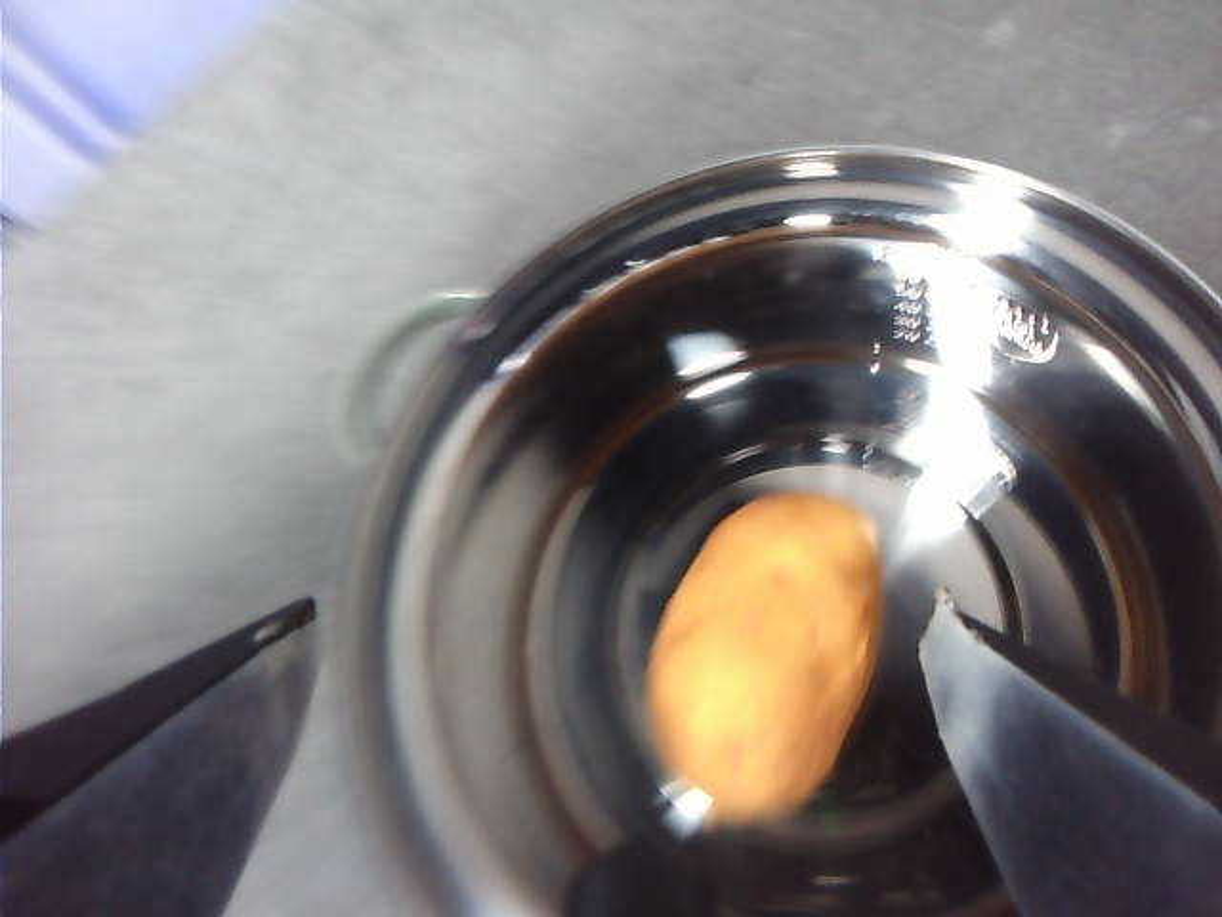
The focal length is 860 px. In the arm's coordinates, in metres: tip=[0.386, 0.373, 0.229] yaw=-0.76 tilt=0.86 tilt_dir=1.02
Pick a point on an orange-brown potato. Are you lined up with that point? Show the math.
Orange-brown potato: pixel (764, 652)
Spot straight below the gripper: (715, 731)
Gap right in the image ≈ 0.015 m
Gap up in the image ≈ 0.019 m
Image right, in the arm's axes = (cos(yaw), sin(yaw)) = (cos(-0.76), sin(-0.76)) = (0.725, -0.689)
Image up, in the arm's axes = (-sin(yaw), cos(yaw)) = (0.689, 0.725)
Move = gap right · image right + gap up · image up = 0.015 · (0.725, -0.689) + 0.019 · (0.689, 0.725) = (0.024, 0.003) m
New position = tip + move = (0.386, 0.373) + (0.024, 0.003) = (0.410, 0.376) m
Length of the move = √(0.024² + 0.003²) = 0.024 m
Lined up (within 0.02 m)? 0.024 ≥ 0.02, so no
